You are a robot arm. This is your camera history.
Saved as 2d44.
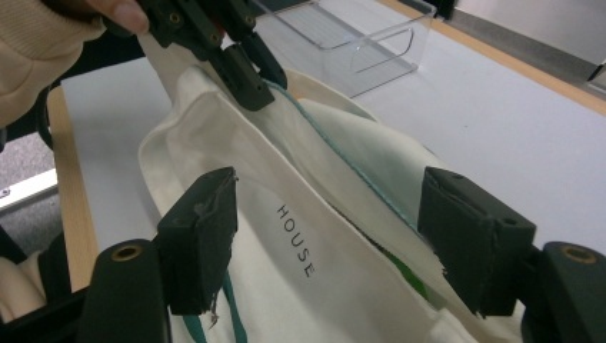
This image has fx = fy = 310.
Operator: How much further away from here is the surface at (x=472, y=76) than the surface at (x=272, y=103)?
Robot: 196 mm
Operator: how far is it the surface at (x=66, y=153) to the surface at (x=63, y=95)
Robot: 116 mm
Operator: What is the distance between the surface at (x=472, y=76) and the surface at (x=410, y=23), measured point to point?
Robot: 122 mm
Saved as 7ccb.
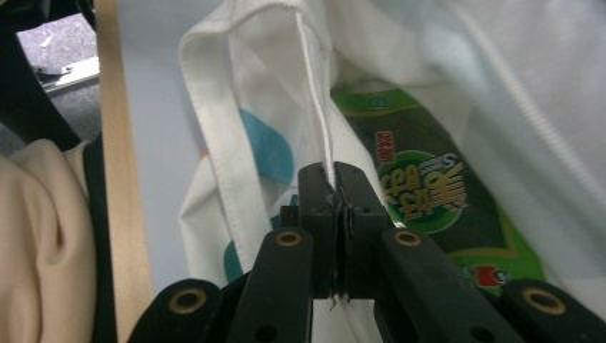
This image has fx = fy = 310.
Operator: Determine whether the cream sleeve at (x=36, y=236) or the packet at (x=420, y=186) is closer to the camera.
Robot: the packet
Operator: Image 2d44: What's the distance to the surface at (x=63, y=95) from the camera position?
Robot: 410 mm
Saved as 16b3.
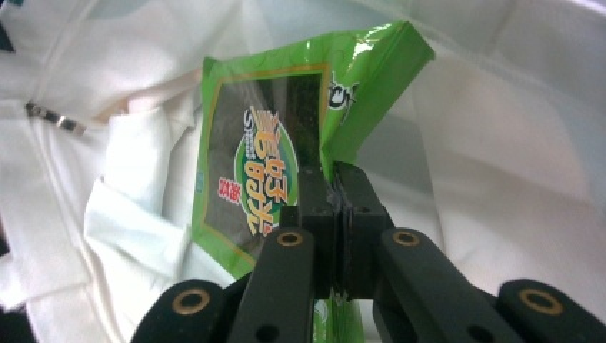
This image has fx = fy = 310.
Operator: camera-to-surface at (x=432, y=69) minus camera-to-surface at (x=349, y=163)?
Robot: 25 mm
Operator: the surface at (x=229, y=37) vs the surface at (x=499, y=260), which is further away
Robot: the surface at (x=229, y=37)
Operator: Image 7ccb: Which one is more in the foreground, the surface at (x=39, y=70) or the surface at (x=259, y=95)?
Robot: the surface at (x=259, y=95)
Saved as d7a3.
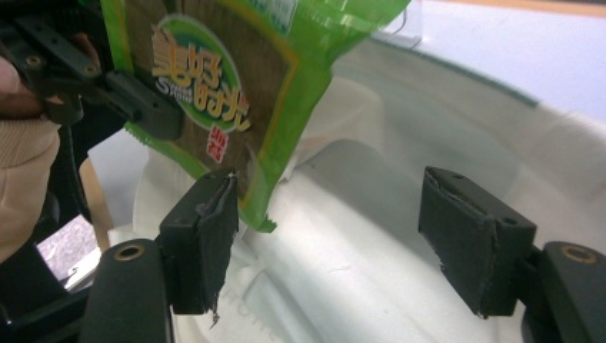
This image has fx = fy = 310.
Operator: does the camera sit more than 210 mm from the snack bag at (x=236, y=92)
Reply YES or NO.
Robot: NO
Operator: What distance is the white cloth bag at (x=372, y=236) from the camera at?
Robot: 231 mm
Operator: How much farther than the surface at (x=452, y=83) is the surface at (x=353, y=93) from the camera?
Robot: 97 mm
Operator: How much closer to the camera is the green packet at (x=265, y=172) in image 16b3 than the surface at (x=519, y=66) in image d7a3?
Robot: 170 mm
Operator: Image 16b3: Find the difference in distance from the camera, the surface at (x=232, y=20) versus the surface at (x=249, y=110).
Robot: 51 mm
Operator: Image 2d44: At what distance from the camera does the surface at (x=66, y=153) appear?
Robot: 346 mm
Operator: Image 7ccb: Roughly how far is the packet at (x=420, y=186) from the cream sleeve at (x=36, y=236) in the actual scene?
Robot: 326 mm
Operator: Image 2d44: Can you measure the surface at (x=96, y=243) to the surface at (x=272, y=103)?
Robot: 213 mm
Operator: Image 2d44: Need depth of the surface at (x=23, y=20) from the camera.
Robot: 199 mm
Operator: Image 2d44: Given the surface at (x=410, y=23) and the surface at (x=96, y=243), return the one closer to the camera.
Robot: the surface at (x=96, y=243)
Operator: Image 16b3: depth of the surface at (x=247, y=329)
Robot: 48 mm
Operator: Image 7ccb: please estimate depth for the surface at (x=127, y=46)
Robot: 271 mm
